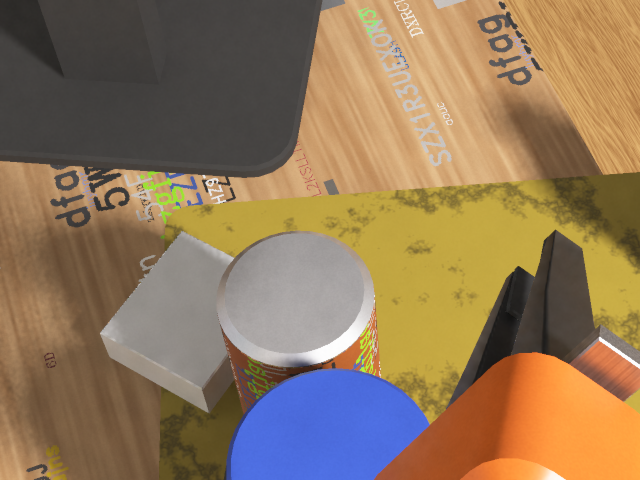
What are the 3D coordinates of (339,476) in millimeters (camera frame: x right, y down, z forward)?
(7, 86, 511)

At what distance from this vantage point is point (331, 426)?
0.522 metres

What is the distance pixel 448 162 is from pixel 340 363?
217 millimetres

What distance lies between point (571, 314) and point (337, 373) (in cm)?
16.3

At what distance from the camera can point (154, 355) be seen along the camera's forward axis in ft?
2.222

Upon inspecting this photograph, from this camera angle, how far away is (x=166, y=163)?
2.501ft

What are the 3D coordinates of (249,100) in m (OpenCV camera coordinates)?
(-0.039, -0.078, 0.781)

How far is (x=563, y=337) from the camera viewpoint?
1.210 feet

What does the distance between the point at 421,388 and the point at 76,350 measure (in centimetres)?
17.6

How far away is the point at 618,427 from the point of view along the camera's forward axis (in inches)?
13.04

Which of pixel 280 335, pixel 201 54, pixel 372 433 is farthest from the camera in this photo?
pixel 201 54

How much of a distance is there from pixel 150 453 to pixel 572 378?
379 millimetres

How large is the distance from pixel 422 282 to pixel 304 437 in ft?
0.700

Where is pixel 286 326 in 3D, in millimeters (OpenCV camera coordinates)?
(-14, 35, 570)

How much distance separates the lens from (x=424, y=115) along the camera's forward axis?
0.779 metres

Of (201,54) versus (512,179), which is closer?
(512,179)

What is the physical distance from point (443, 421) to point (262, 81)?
46.2 cm

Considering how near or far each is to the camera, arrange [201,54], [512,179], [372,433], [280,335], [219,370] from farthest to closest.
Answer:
1. [201,54]
2. [512,179]
3. [219,370]
4. [280,335]
5. [372,433]

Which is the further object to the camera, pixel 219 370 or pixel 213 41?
pixel 213 41

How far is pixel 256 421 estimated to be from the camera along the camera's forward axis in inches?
20.70

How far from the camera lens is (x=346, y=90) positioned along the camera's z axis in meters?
0.793

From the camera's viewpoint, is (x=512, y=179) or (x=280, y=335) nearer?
(x=280, y=335)

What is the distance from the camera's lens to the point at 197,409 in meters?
0.689
